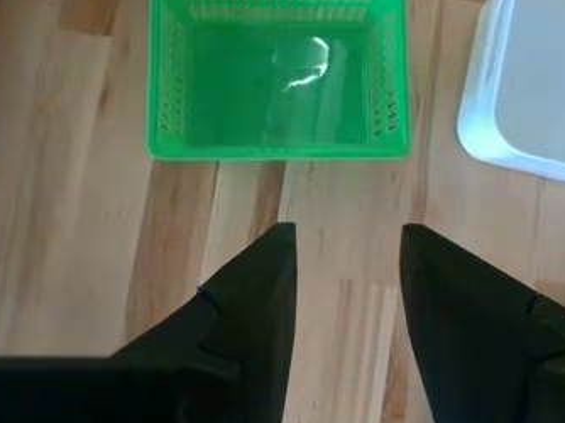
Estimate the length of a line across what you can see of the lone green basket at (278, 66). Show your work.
True size ≈ 15.1 cm
Opposite edges: (148, 65), (406, 65)
Size in the image = 406 - 148 = 258 px
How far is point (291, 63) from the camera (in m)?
0.381
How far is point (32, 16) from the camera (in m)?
0.371
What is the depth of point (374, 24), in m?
0.370
